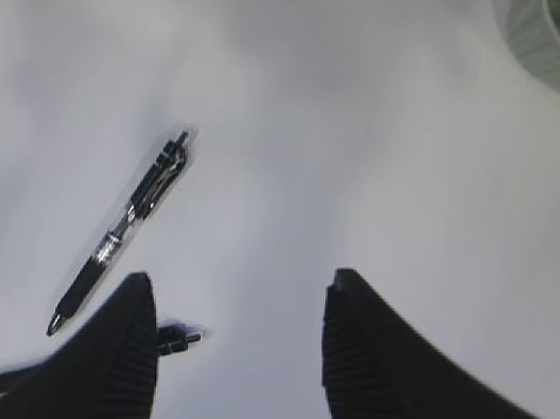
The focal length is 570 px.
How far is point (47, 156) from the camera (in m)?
0.353
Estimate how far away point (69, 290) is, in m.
0.342
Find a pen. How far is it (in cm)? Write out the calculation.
Position in the image: (170, 162)
Opposite edges: (54, 332), (188, 135)
Apparent size = √((188 − 54)² + (332 − 135)²) = 238 px
True size ≈ 14.2 cm
Depth = focal length × true size / apparent size = 570 × 14.2 / 238 = 34.0 cm
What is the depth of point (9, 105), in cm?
35.7
